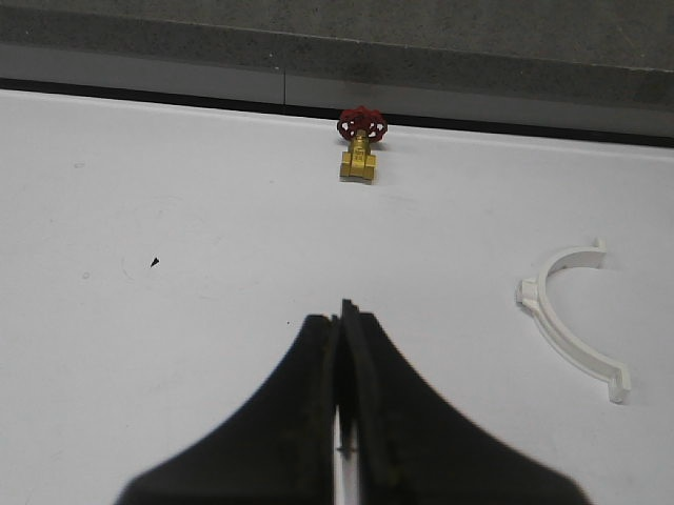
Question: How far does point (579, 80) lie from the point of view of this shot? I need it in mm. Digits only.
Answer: 532

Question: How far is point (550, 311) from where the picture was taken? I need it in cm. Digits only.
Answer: 39.7

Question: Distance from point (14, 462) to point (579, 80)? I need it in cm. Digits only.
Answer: 57.2

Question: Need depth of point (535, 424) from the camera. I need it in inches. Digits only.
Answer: 13.8

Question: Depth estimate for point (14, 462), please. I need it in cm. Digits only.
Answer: 30.8

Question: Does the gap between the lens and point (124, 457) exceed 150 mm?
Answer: Yep

